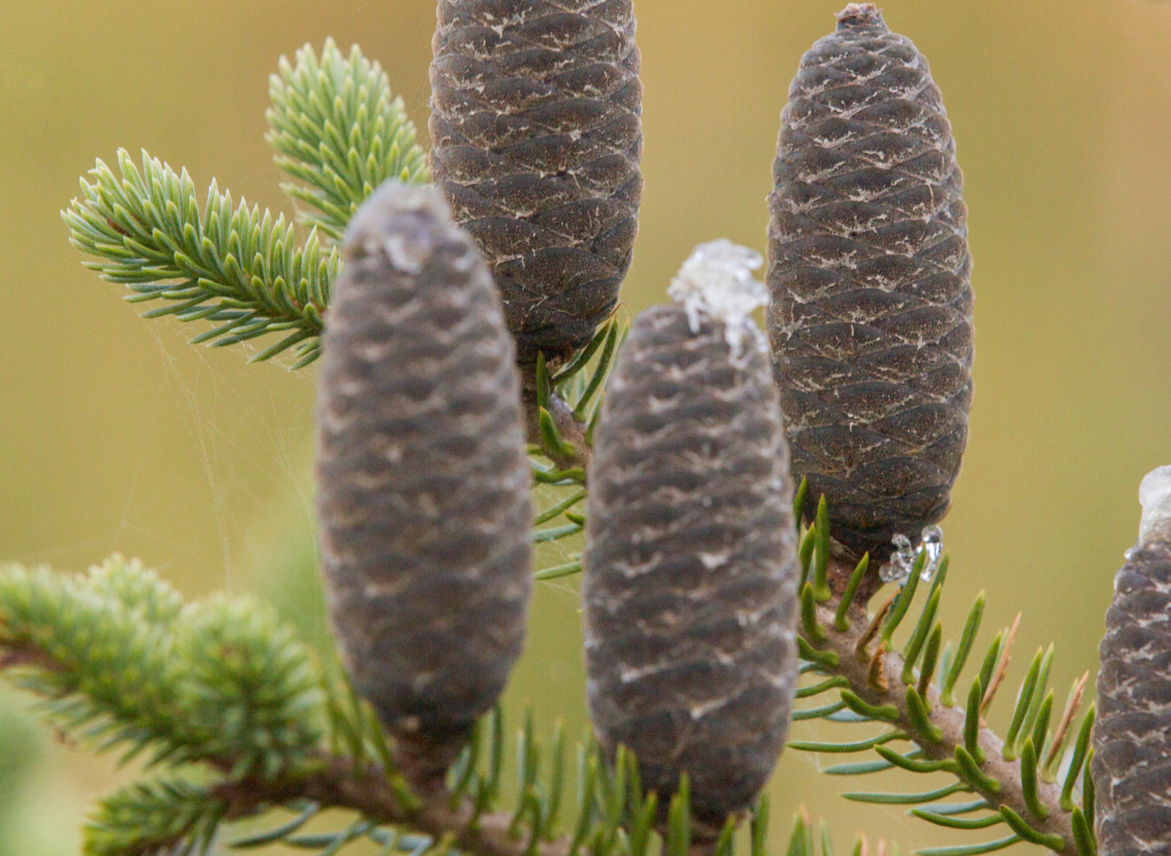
open gripper how much for the upright fir cone at [424, 477] (inches)? A rough figure will do.
1 in
how big is the upright fir cone at [424, 477] lengthwise
A) 4 in
B) 3 in
B)
For a 0.99 in opening, is the white resin droplet at [723, 290] narrow enough?
A) No
B) Yes
B)
From the camera, how far is the upright fir cone at [424, 477]?
A) 7 in
B) 13 in
A)
